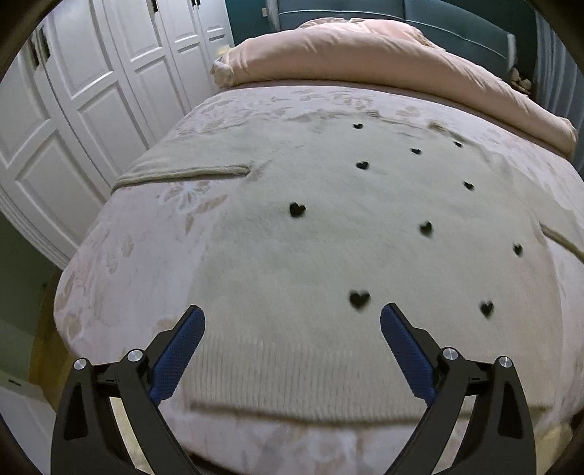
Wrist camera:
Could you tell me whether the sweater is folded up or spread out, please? The sweater is spread out flat, with its sleeves extended to the sides.
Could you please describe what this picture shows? A pale sweater with small dark hearts is laid out on a bed with a light patterned cover, with white panelled doors to the left and two dark gripper fingers with blue-grey tips reaching in from the bottom.
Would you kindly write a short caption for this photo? A heart-patterned sweater spread out on a bed in front of a robotic gripper.
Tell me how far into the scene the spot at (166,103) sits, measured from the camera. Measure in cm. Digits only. 101.5
